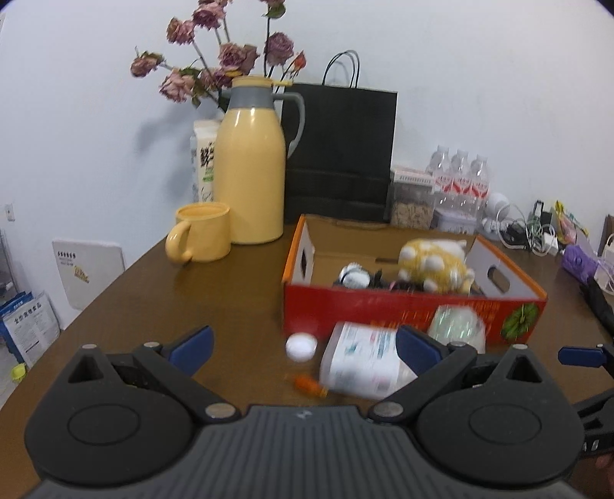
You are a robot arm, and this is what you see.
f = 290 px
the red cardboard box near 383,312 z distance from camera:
272 mm.
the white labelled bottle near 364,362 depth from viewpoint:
217 mm.
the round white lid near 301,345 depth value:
275 mm.
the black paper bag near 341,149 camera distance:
598 mm.
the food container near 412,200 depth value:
616 mm.
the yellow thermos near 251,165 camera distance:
475 mm.
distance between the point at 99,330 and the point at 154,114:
666 mm.
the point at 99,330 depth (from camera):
270 mm.
